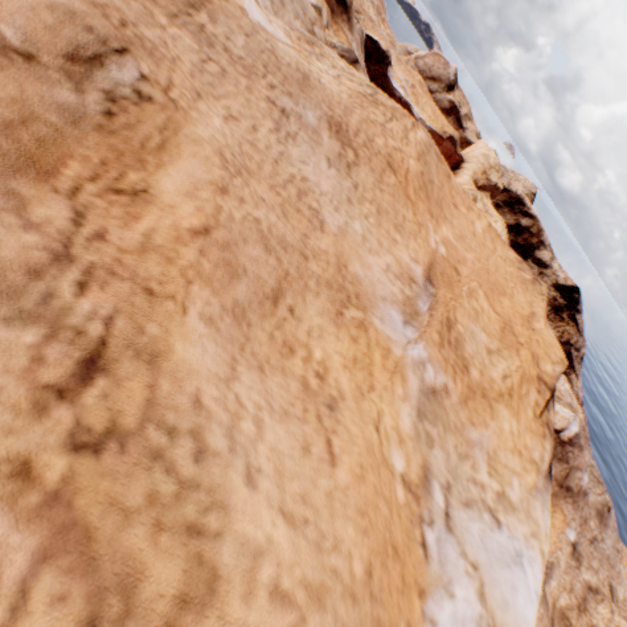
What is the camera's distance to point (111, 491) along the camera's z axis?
104 inches

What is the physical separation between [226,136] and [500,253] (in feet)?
25.4

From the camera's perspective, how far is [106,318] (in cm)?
328

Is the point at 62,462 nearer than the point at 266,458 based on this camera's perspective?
Yes

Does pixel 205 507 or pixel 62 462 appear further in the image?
pixel 205 507

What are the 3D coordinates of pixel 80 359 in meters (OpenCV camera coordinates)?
(-1.75, 0.34, 3.04)

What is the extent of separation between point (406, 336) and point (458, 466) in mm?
1998

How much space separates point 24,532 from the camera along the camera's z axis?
2.33m

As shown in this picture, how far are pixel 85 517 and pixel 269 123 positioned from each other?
5772 mm

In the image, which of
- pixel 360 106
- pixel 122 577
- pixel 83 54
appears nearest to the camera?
pixel 122 577

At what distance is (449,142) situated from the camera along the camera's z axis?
3636cm

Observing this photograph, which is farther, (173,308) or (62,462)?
(173,308)

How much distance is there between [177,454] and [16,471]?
99 centimetres

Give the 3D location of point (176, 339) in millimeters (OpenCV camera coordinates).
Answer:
(-1206, 216, 3622)

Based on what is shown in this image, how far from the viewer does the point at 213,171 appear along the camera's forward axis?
16.5 feet

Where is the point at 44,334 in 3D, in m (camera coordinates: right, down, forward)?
(-1.97, 0.15, 2.93)

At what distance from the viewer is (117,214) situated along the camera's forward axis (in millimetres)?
3944

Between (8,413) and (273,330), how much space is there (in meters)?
2.76

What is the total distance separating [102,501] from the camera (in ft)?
8.49

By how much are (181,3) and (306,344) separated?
5350 millimetres

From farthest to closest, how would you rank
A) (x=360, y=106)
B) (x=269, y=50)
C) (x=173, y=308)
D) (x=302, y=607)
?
(x=360, y=106) > (x=269, y=50) > (x=173, y=308) > (x=302, y=607)

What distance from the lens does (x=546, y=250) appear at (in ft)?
172

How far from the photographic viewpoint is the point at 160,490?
281cm
